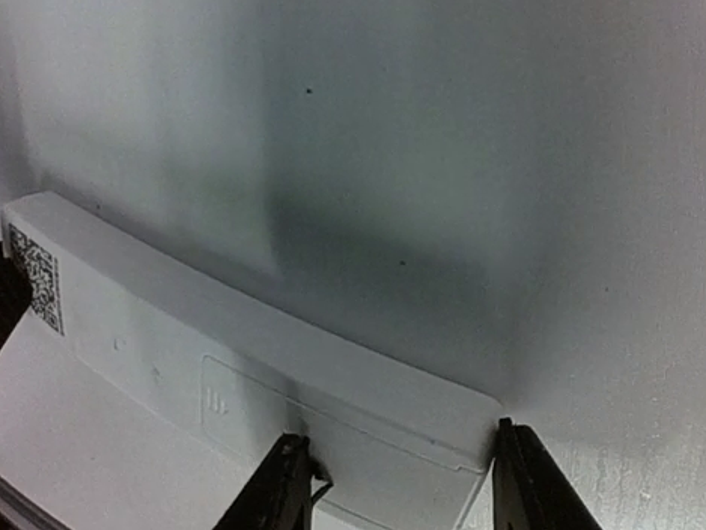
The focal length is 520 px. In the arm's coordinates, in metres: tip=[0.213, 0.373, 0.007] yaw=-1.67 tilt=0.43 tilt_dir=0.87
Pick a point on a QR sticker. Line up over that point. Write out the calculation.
QR sticker: at (32, 259)
Spot straight below the gripper: (401, 457)
Error right in the picture ≈ -0.105 m
Error up in the picture ≈ 0.030 m
Picture right, in the arm's axes = (cos(yaw), sin(yaw)) = (cos(-1.67), sin(-1.67)) = (-0.099, -0.995)
Picture up, in the arm's axes = (-sin(yaw), cos(yaw)) = (0.995, -0.099)
Move = error right * picture right + error up * picture up = -0.105 * (-0.099, -0.995) + 0.030 * (0.995, -0.099) = (0.040, 0.102) m
Goal = tip + move = (0.213, 0.373) + (0.040, 0.102) = (0.253, 0.475) m
Length of the move = sqrt(0.040^2 + 0.102^2) = 0.110 m
Lined up before moving (within 0.02 m)? 0.110 >= 0.02, so no
